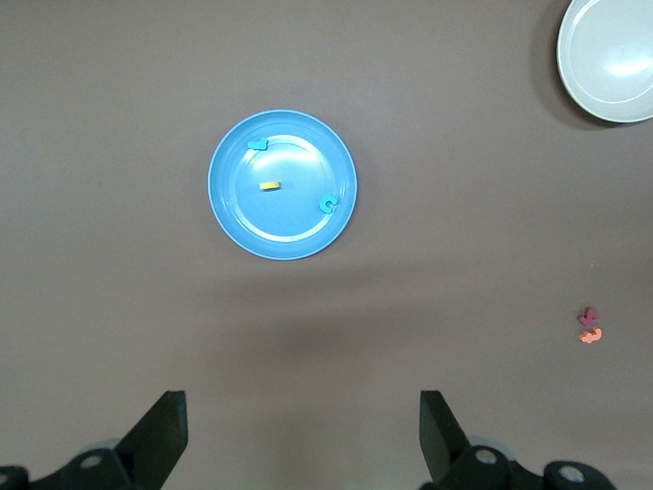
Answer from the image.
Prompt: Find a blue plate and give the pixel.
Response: (228, 208)

